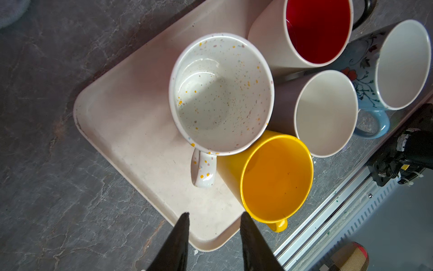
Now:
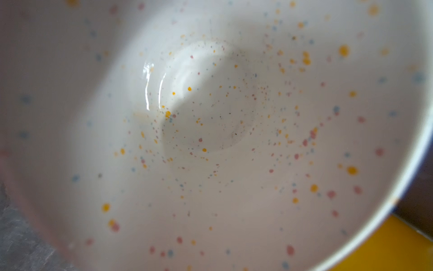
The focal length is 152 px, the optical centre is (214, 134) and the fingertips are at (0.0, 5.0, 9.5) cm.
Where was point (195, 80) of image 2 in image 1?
[199, 88]
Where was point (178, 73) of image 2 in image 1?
[190, 82]
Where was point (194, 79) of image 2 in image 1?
[198, 87]
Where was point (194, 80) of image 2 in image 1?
[198, 87]
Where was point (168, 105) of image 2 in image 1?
[181, 97]
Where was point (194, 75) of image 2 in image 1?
[199, 85]
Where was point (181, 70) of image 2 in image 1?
[192, 80]
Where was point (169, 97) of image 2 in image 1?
[183, 93]
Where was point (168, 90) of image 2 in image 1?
[183, 89]
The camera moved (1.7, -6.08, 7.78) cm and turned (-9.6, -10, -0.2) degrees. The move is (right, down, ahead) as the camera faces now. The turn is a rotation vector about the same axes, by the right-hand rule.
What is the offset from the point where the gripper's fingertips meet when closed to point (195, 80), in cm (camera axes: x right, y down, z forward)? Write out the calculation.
Match in image 1: (199, 88)
Lens distortion: small, but non-square pixels can throw off triangulation
Depth by eye ≈ 10.1 cm
Right of the camera ≈ -1.3 cm
Down from the camera ≈ -3.3 cm
Offset = (right, down, depth) - fingertips = (-1.3, -3.3, 10.1) - (0.0, 5.0, 9.5) = (-1.3, -8.3, 0.6) cm
Between the fingers? no
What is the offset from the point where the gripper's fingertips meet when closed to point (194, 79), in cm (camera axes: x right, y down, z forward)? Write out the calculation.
Match in image 1: (198, 87)
Lens distortion: small, but non-square pixels can throw off triangulation
Depth by eye ≈ 10.0 cm
Right of the camera ≈ -1.3 cm
Down from the camera ≈ -3.3 cm
Offset = (right, down, depth) - fingertips = (-1.3, -3.3, 10.0) - (0.0, 5.0, 9.5) = (-1.3, -8.3, 0.5) cm
Between the fingers? no
